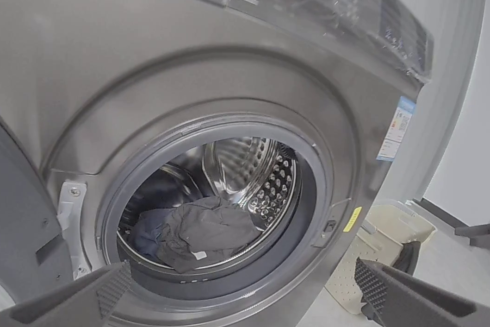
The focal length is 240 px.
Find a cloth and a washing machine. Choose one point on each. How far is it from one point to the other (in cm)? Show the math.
Cloth: pixel (205, 231), depth ≈ 41.7 cm
Washing machine: pixel (168, 39), depth ≈ 18.0 cm
Offset in the image plane ≈ 24.4 cm
Depth offset = 41.7 − 18.0 = 23.7 cm
Total distance = √(offset in the image plane² + depth offset²) = √(24.4² + 23.7²) = 34.0 cm
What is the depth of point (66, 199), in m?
0.200
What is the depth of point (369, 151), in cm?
34.3
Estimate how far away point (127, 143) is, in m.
0.210
